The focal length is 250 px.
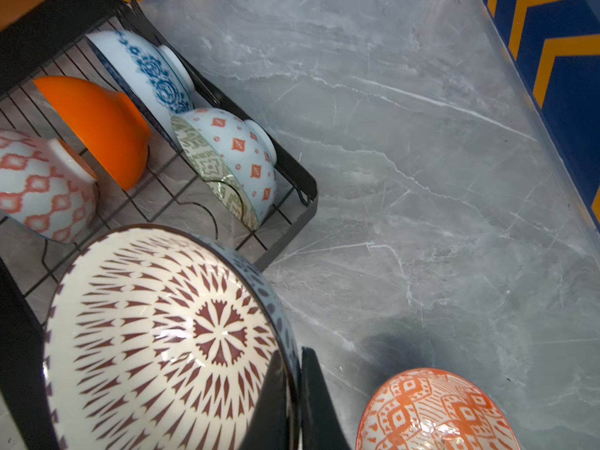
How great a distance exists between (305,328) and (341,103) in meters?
0.258

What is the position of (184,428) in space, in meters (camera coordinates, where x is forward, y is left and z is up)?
(0.130, 0.059, -0.097)

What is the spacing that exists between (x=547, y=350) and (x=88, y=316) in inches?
14.43

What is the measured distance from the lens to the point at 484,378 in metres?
0.246

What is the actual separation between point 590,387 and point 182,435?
0.347 m

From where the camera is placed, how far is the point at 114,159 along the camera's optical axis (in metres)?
0.225

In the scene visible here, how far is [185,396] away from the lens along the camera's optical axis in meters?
0.136

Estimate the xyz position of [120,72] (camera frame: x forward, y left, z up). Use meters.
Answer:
(0.203, 0.149, 0.119)

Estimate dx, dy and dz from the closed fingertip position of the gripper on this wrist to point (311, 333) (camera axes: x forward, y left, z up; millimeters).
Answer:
(165, -14, -55)

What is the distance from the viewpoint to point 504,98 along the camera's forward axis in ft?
1.037

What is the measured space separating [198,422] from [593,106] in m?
0.488

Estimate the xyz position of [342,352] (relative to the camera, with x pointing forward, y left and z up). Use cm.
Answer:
(25.5, -4.2, -11.8)

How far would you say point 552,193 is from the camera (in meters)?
0.286

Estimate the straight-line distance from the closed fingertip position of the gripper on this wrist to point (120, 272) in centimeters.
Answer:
8.5

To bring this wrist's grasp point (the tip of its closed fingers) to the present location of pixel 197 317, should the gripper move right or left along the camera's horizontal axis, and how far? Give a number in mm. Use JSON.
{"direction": "left", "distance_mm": 54}

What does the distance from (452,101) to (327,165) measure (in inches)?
6.95

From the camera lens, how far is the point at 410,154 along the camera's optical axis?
0.303 meters

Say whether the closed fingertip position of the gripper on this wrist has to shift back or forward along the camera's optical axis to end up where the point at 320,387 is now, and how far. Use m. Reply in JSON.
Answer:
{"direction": "back", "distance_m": 0.021}

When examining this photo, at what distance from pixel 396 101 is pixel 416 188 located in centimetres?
11.2

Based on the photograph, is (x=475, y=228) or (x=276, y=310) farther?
(x=475, y=228)

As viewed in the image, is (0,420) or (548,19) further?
(548,19)

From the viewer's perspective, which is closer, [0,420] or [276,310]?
[276,310]

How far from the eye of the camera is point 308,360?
0.279ft

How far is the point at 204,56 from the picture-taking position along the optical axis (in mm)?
349

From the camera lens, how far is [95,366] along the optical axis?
0.117 m

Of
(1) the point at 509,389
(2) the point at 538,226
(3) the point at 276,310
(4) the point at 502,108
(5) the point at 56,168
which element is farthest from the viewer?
(4) the point at 502,108

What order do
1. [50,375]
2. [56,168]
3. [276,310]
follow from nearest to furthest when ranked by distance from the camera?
[276,310] < [50,375] < [56,168]
